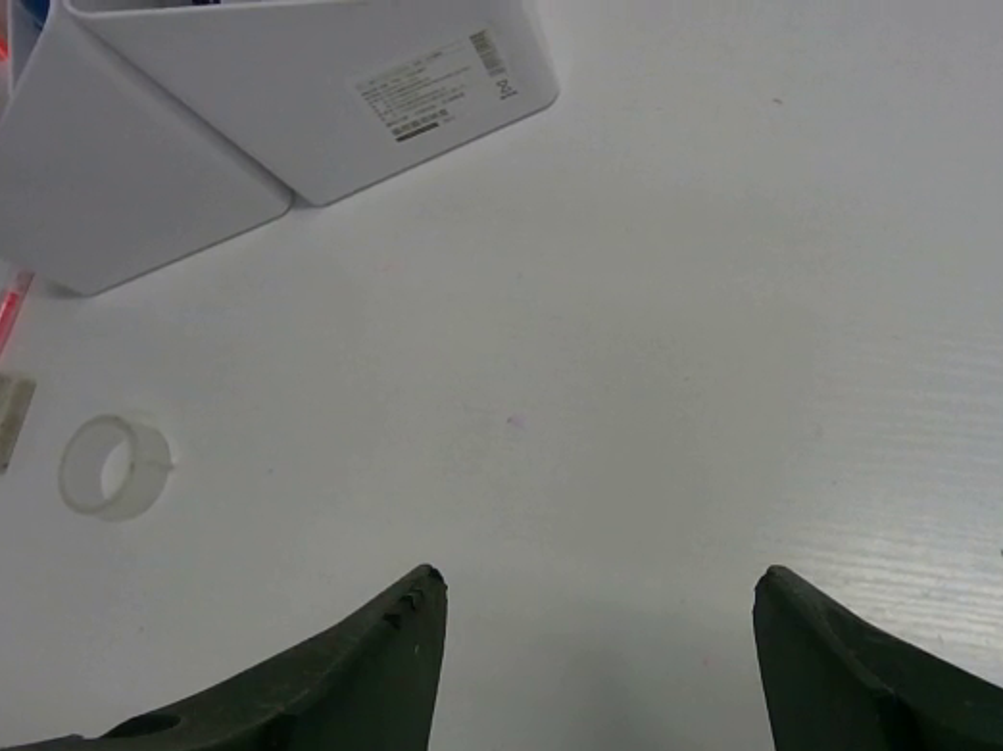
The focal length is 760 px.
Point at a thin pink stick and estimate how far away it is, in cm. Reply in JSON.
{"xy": [12, 298], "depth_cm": 43.2}
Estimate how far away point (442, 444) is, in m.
0.338
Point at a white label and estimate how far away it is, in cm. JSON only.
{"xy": [421, 95], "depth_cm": 33.5}
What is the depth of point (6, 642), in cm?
38.0
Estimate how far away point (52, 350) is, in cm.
41.6
